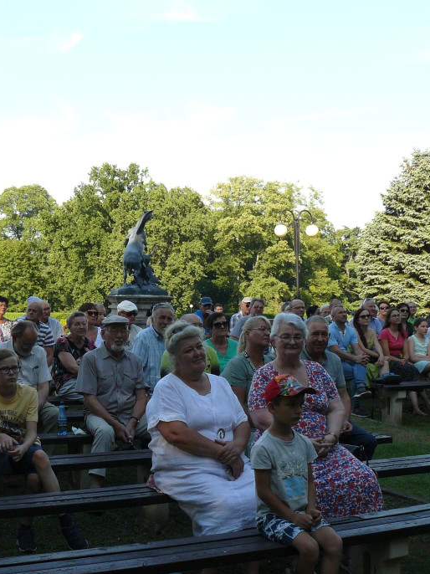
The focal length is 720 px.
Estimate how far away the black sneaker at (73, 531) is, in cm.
475.0
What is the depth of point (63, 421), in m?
6.477
